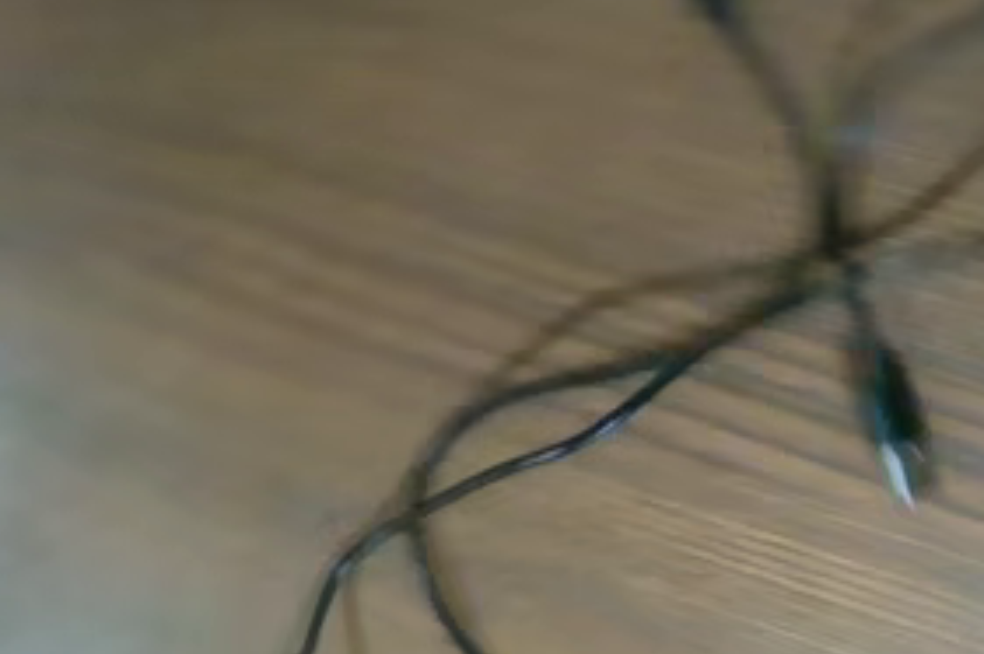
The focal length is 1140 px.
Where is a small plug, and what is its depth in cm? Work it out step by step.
Location: (891, 407)
Endpoints: (868, 340), (920, 496)
Size in the image = √((920 − 868)² + (496 − 340)²) = 164 px
Real size ≈ 3.9 cm
Distance = focal length × real size / size in the image = 1140 × 3.9 / 164 = 27.1 cm
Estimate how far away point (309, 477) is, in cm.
31.5
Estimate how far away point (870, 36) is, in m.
0.274
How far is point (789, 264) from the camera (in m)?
0.278
